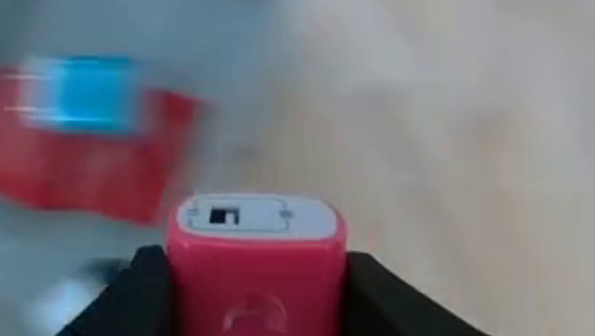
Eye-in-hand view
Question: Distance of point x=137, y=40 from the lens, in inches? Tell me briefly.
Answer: Point x=137, y=40 appears at a camera distance of 11.2 inches.

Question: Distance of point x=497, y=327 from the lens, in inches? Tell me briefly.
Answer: Point x=497, y=327 appears at a camera distance of 10.4 inches.

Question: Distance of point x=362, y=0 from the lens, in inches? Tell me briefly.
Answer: Point x=362, y=0 appears at a camera distance of 10.9 inches.

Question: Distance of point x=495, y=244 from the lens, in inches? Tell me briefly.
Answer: Point x=495, y=244 appears at a camera distance of 10.5 inches.

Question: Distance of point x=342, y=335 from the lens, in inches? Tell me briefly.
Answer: Point x=342, y=335 appears at a camera distance of 3.7 inches.

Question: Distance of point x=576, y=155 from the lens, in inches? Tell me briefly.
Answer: Point x=576, y=155 appears at a camera distance of 10.4 inches.

